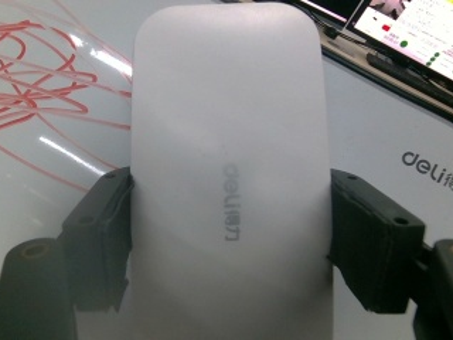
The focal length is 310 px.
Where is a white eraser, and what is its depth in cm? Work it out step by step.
Position in the image: (231, 201)
Edges: (132, 171), (329, 171)
Apparent size = 329 - 132 = 197 px
Actual size ≈ 5.8 cm
Distance = focal length × actual size / apparent size = 310 × 5.8 / 197 = 9.1 cm
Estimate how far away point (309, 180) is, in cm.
8.9
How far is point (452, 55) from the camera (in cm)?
125.2
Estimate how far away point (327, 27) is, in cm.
138.4
